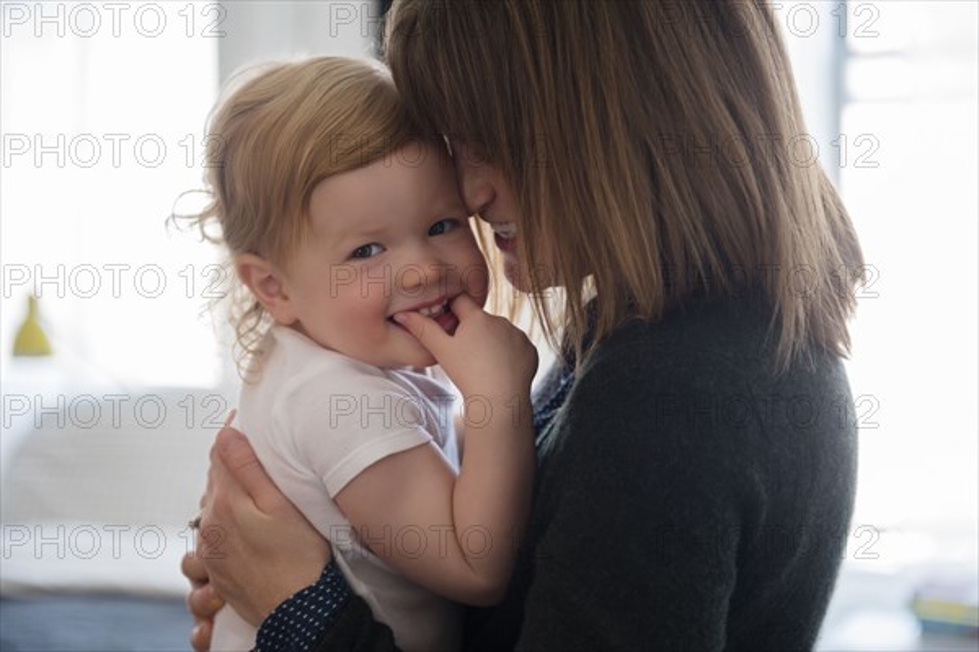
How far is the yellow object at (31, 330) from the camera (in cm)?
204.5
